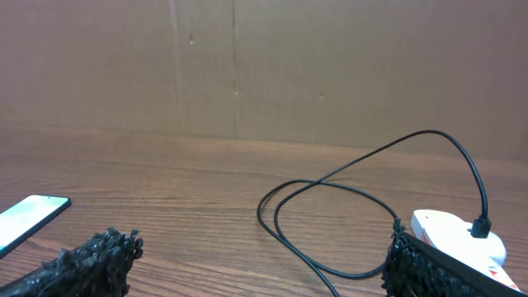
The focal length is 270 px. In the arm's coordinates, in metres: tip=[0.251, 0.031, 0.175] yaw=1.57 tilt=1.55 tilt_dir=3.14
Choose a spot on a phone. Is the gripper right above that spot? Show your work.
Phone: at (35, 210)
Spot straight below the gripper: below the image
Offset right in the image ≈ -0.331 m
Offset up in the image ≈ 0.239 m
Image right, in the arm's axes = (cos(yaw), sin(yaw)) = (cos(1.57), sin(1.57)) = (0.001, 1.000)
Image up, in the arm's axes = (-sin(yaw), cos(yaw)) = (-1.000, 0.001)
Move = offset right * image right + offset up * image up = -0.331 * (0.001, 1.000) + 0.239 * (-1.000, 0.001) = (-0.239, -0.331) m
New position = tip + move = (0.251, 0.031) + (-0.239, -0.331) = (0.012, -0.300) m
Distance to move = sqrt((-0.239)^2 + (-0.331)^2) = 0.408 m
Lined up (within 0.02 m)? 0.408 >= 0.02, so no
